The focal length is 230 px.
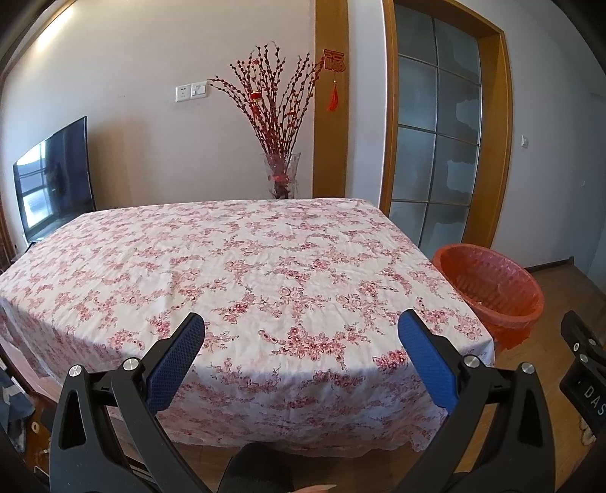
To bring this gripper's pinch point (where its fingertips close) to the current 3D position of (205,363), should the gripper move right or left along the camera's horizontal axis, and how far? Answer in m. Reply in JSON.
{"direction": "left", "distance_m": 0.098}

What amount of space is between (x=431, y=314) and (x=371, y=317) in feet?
0.284

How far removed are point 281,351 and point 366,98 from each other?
114.3 cm

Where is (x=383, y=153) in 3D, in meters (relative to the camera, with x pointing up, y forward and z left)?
(0.469, 1.073, -0.415)

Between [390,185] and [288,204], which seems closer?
[288,204]

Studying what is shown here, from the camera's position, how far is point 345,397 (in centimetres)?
22.8

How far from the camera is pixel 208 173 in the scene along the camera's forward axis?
3.516 feet

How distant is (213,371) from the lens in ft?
0.648

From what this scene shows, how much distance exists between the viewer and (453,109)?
1.202 meters

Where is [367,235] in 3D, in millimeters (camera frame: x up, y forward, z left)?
(23, 494, -141)

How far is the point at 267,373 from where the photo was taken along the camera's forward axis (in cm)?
20.1

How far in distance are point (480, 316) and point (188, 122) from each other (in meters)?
1.293

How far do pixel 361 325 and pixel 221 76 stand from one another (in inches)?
46.03

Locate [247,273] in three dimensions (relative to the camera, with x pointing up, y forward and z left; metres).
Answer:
(-0.042, 0.356, 0.086)

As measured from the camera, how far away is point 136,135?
0.921 meters

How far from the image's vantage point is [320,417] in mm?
255

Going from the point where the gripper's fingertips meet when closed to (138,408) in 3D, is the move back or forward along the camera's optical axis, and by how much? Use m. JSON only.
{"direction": "back", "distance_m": 0.088}

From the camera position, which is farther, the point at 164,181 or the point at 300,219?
the point at 164,181

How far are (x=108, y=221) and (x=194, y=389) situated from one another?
0.666m

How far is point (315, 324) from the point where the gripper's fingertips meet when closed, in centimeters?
14.5

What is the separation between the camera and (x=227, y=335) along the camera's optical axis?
0.785 feet

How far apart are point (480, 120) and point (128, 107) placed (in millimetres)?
2361

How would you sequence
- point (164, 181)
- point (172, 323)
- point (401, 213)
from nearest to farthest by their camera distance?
1. point (172, 323)
2. point (164, 181)
3. point (401, 213)

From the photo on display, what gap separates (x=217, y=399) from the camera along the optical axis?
0.735 ft

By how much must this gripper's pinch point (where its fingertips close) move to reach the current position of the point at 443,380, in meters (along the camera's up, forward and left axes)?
(-0.015, -0.067, -0.052)

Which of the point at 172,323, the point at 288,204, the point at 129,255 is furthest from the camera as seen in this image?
the point at 288,204

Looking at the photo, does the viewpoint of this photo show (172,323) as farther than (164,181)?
No
